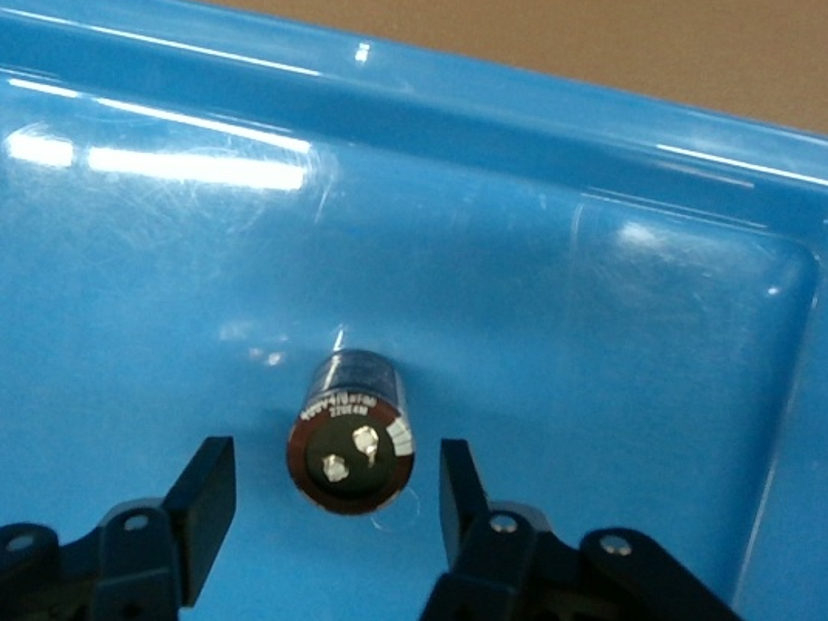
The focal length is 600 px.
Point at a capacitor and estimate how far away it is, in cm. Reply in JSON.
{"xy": [352, 431], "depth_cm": 13.6}
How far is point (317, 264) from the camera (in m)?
0.185
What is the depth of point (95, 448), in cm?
19.0
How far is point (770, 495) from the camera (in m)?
0.186
